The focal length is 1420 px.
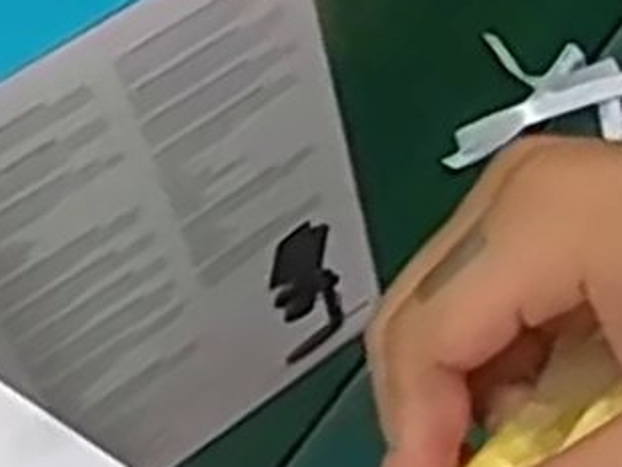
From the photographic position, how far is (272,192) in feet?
1.701

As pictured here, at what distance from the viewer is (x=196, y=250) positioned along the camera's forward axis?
19.93 inches

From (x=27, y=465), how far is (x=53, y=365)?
0.739 feet

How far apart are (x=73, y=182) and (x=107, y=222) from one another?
23 millimetres

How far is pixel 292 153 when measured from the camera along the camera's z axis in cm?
51.0

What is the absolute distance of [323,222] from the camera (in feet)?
1.792

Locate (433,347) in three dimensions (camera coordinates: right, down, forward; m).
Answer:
(0.025, 0.023, 0.284)

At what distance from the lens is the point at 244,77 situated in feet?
1.529

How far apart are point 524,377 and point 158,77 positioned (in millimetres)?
178

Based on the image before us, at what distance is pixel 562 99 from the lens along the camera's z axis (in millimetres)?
654

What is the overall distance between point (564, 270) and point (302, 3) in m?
0.207

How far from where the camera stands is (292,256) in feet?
1.798

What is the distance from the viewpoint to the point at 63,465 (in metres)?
0.282

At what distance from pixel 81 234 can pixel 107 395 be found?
0.088 metres

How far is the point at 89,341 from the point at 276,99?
0.350 feet

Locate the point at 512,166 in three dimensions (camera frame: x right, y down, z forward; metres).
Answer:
(0.042, -0.014, 0.292)

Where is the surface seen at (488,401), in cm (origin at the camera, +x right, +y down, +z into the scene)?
(3.9, 3.7, 31.5)

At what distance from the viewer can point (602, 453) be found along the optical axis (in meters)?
0.277
